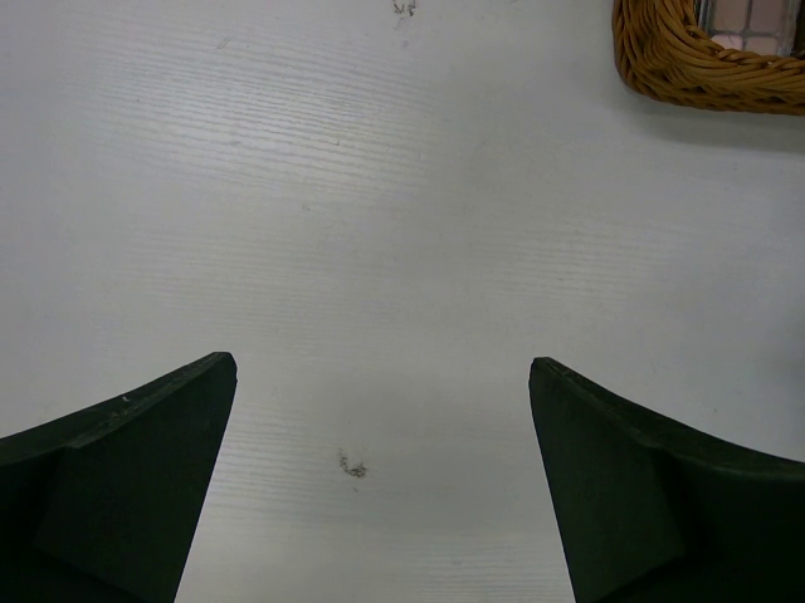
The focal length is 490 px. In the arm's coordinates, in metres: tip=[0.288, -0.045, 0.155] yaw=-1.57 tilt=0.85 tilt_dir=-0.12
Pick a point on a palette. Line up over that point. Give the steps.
Palette: pixel (759, 25)
Where the gripper would land: (358, 328)
Offset right in the picture ≈ 0.219 m
Offset up in the picture ≈ 0.169 m
Picture right, in the arm's axes = (cos(yaw), sin(yaw)) = (cos(-1.57), sin(-1.57)) = (0.001, -1.000)
Picture up, in the arm's axes = (-sin(yaw), cos(yaw)) = (1.000, 0.001)
Move = offset right · picture right + offset up · picture up = 0.219 · (0.001, -1.000) + 0.169 · (1.000, 0.001) = (0.169, -0.219) m
New position = tip + move = (0.288, -0.045) + (0.169, -0.219) = (0.457, -0.264) m
Length of the move = √(0.169² + (-0.219)²) = 0.277 m
Already lined up (within 0.02 m)? 0.277 ≥ 0.02, so no
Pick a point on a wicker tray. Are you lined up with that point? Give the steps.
Wicker tray: pixel (667, 57)
Where the gripper would land: (358, 328)
Offset right in the picture ≈ 0.156 m
Offset up in the picture ≈ 0.143 m
Picture right, in the arm's axes = (cos(yaw), sin(yaw)) = (cos(-1.57), sin(-1.57)) = (0.001, -1.000)
Picture up, in the arm's axes = (-sin(yaw), cos(yaw)) = (1.000, 0.001)
Move = offset right · picture right + offset up · picture up = 0.156 · (0.001, -1.000) + 0.143 · (1.000, 0.001) = (0.143, -0.156) m
New position = tip + move = (0.288, -0.045) + (0.143, -0.156) = (0.431, -0.201) m
Length of the move = √(0.143² + (-0.156)²) = 0.212 m
Lined up (within 0.02 m)? 0.212 ≥ 0.02, so no
